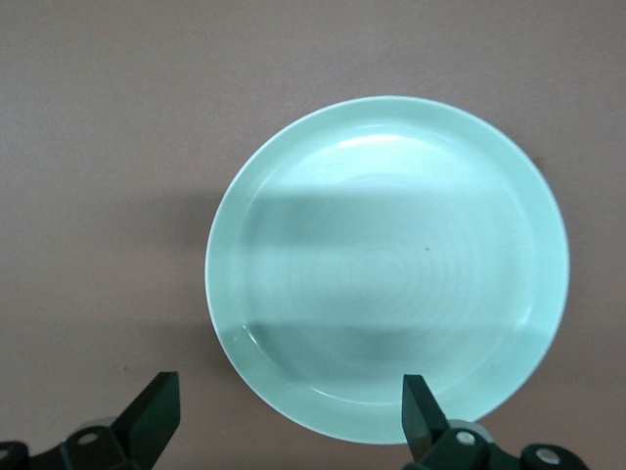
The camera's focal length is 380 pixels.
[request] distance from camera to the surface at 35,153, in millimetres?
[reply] 209 mm
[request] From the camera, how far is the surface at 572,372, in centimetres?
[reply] 21.6 cm
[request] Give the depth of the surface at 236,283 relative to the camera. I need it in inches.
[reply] 8.3 in
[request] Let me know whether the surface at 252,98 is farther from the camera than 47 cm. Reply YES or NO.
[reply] NO
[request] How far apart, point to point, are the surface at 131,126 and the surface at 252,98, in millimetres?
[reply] 68 mm
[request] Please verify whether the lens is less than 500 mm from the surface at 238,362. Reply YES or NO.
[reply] YES
